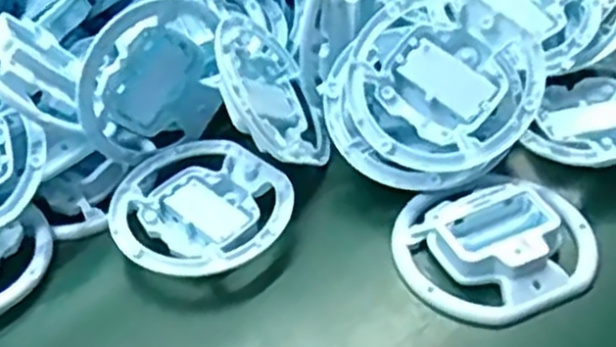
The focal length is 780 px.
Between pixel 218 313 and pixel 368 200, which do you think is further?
pixel 368 200

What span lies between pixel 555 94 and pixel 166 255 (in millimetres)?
271

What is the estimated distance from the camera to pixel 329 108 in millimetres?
478

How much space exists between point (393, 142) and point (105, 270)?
18.3 centimetres

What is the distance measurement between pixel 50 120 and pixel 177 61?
0.090 meters

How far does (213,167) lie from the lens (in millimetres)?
489

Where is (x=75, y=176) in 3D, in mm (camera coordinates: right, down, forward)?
(-145, 2, 480)

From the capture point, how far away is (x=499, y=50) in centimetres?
46.2

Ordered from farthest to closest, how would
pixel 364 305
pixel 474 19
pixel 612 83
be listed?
1. pixel 612 83
2. pixel 474 19
3. pixel 364 305

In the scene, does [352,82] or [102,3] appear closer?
[352,82]

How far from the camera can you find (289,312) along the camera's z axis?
0.419m

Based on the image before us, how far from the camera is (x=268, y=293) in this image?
43.2 cm

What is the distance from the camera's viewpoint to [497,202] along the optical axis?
44.8 centimetres

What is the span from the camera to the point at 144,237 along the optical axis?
0.448 m

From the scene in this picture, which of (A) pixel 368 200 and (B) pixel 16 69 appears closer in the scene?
(B) pixel 16 69

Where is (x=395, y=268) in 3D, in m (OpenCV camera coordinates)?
(0.048, 0.053, 0.440)

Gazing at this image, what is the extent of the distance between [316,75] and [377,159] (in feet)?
0.242

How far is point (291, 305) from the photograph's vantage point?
425 millimetres

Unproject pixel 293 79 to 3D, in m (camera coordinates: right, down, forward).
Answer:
(-0.010, -0.061, 0.519)

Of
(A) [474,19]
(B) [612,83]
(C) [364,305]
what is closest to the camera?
(C) [364,305]

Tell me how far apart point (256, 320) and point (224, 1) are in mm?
240

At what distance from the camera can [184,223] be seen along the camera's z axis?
0.460 m

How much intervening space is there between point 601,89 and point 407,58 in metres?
0.137
